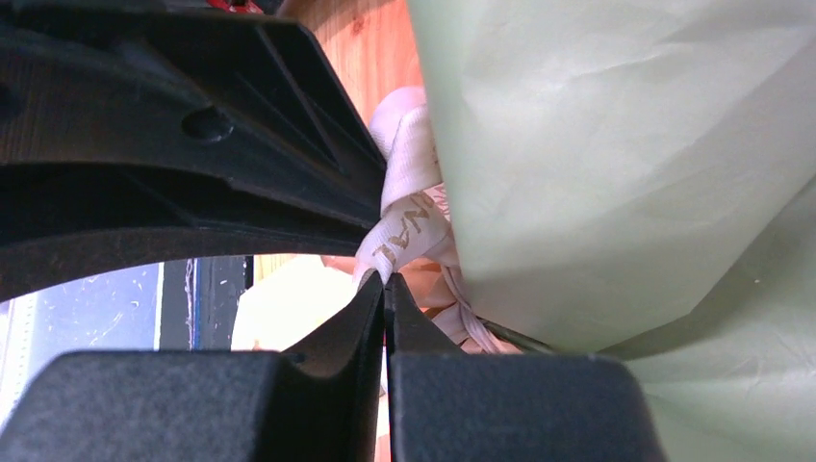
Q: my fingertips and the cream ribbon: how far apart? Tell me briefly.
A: Approximately 2.8 cm.
